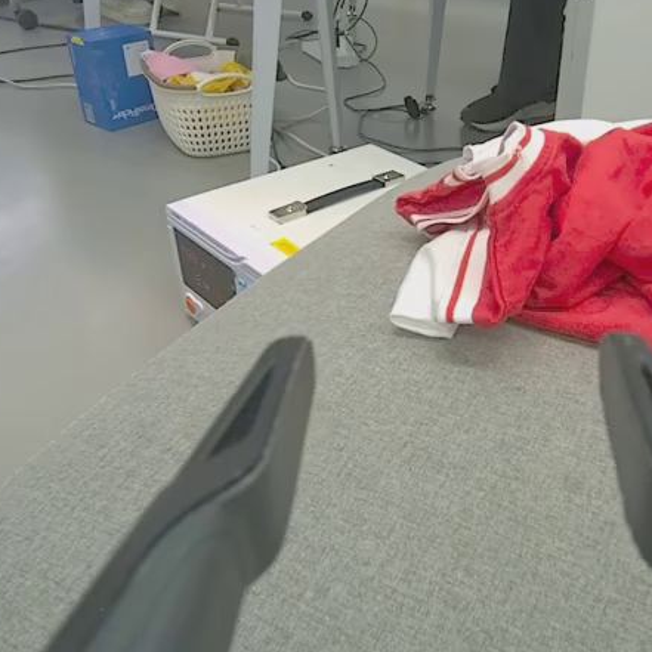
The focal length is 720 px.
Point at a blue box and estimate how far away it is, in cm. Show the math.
Location: (110, 76)
Endpoints: (105, 27), (123, 127)
Span in the image = √((123 − 105)² + (127 − 27)²) = 102 px
Physical span ≈ 19.3 cm
Depth = focal length × physical span ÷ span in the image = 720 × 19.3 ÷ 102 = 136.2 cm
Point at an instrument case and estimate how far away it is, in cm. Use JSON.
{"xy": [287, 209], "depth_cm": 82.8}
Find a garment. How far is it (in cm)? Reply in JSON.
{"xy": [621, 229], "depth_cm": 31.5}
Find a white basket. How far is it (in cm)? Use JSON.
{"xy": [206, 114], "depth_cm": 130.6}
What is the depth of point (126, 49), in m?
1.421
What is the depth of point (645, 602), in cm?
21.5
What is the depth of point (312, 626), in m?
0.217
